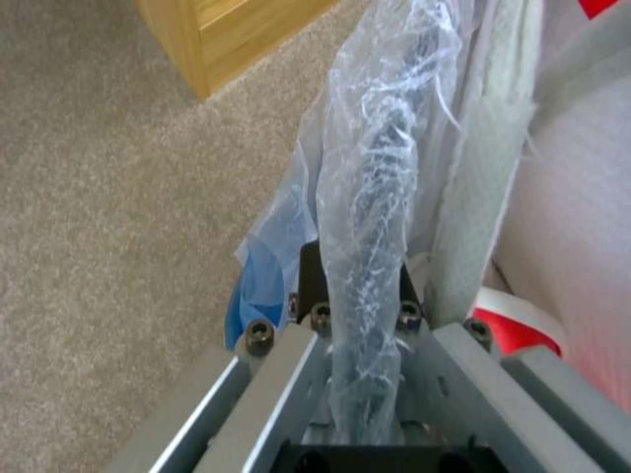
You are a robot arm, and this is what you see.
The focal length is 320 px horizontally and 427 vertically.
measured distance the spot at pixel column 127, row 165 to the spot at pixel column 438, row 356 (inches)	17.5
distance from camera to the spot at pixel column 127, row 165 (inches)	16.5
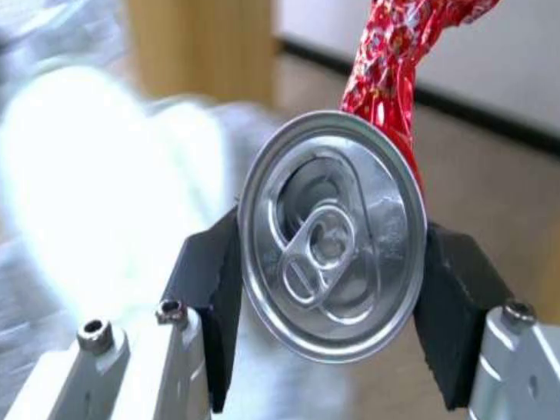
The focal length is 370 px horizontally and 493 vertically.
measured distance the spot at pixel column 281, row 236 to the spot at pixel column 206, row 26 (inches)	24.6
distance from camera to the spot at pixel column 227, row 74 (inches)	29.9
